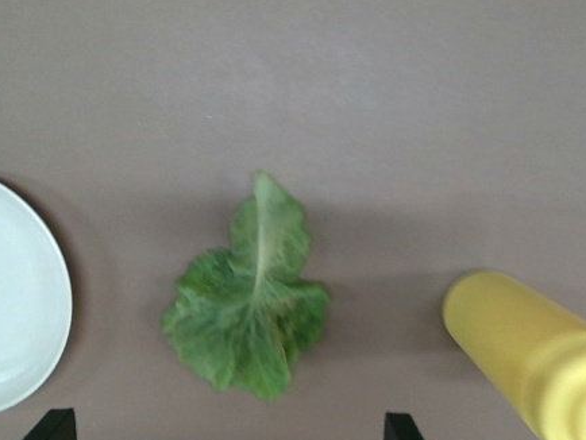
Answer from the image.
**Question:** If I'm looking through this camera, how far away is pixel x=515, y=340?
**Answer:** 11.6 inches

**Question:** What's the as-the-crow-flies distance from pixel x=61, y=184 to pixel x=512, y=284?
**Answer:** 13.3 inches

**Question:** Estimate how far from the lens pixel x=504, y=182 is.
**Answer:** 15.5 inches

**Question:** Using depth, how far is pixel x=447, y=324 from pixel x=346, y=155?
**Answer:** 5.8 inches

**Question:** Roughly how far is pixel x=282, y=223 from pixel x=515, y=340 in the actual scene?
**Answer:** 6.7 inches

